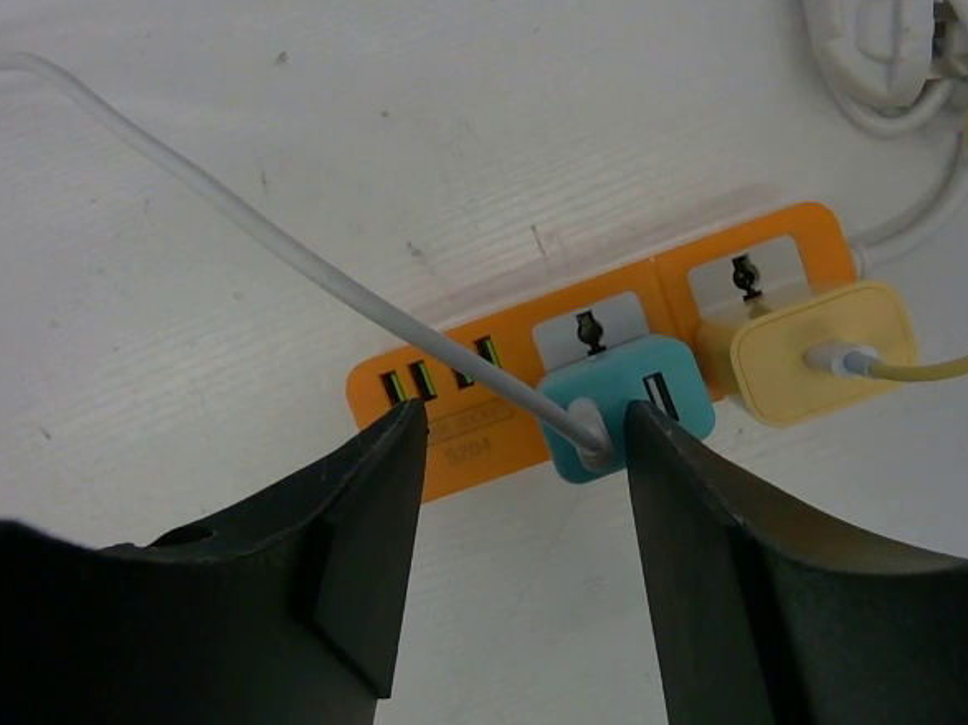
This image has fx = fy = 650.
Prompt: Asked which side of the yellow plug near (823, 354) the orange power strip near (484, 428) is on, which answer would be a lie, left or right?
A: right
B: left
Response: A

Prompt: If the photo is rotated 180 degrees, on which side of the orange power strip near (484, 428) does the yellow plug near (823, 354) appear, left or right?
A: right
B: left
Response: B

